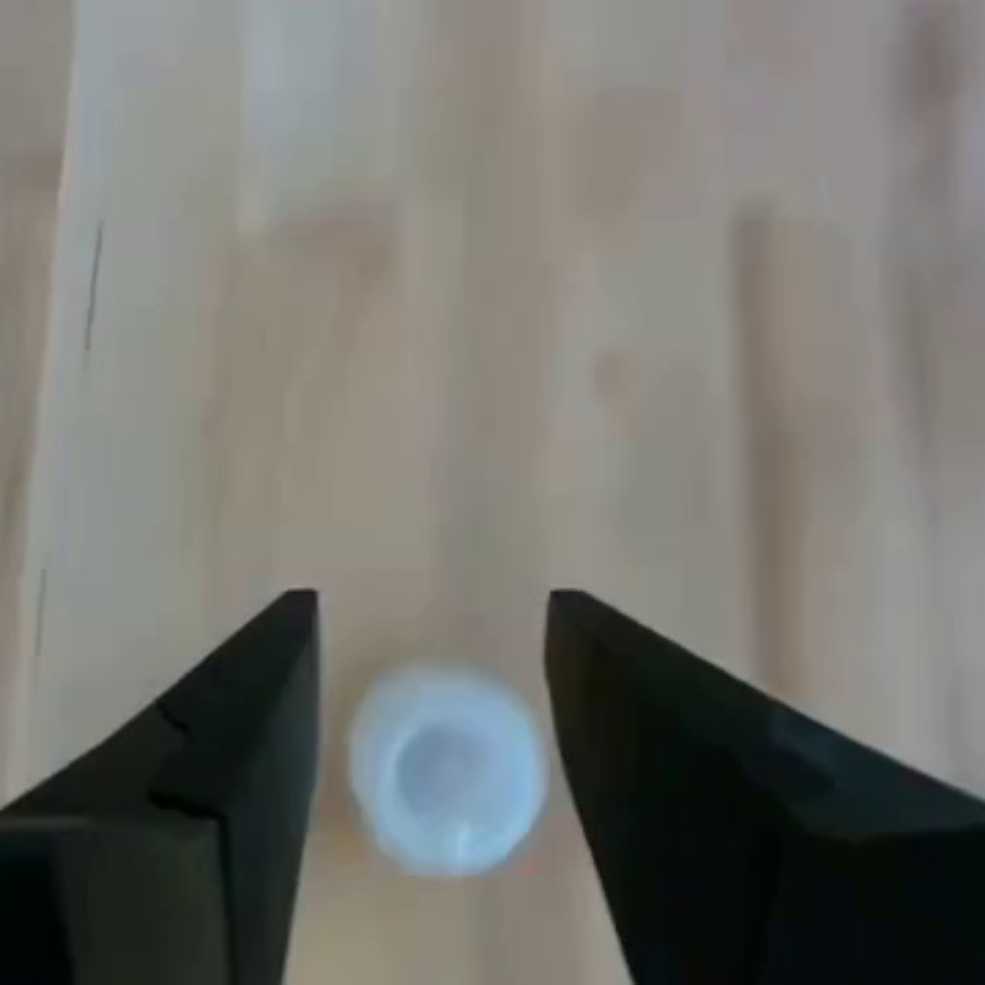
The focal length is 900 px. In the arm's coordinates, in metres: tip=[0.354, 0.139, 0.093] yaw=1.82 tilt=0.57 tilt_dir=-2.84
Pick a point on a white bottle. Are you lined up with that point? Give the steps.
White bottle: pixel (444, 734)
Spot straight below the gripper: (436, 657)
Offset right in the image ≈ 0.002 m
Offset up in the image ≈ -0.017 m
Image right, in the arm's axes = (cos(yaw), sin(yaw)) = (cos(1.82), sin(1.82)) = (-0.247, 0.969)
Image up, in the arm's axes = (-sin(yaw), cos(yaw)) = (-0.969, -0.247)
Move = offset right · image right + offset up · image up = 0.002 · (-0.247, 0.969) + (-0.017) · (-0.969, -0.247) = (0.016, 0.006) m
Target = tip + move = (0.354, 0.139) + (0.016, 0.006) = (0.370, 0.145) m
Distance to move = √(0.016² + 0.006²) = 0.017 m
Lined up (within 0.02 m)? 0.017 < 0.02, so yes
